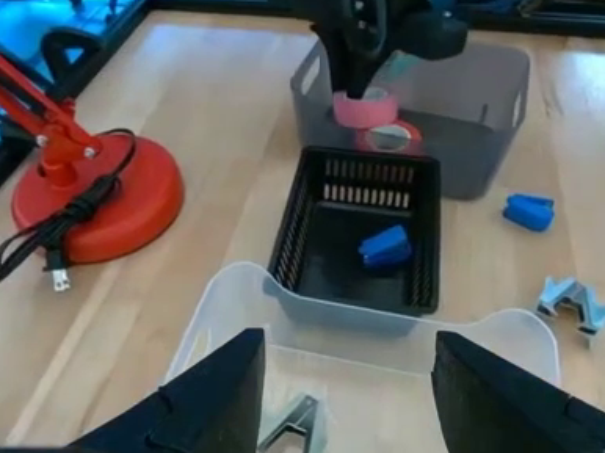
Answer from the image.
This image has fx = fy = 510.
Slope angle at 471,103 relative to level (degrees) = 74
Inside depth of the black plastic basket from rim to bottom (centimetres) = 5.4
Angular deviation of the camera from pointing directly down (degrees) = 44
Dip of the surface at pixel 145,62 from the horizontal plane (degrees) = 0
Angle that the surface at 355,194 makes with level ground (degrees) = 76
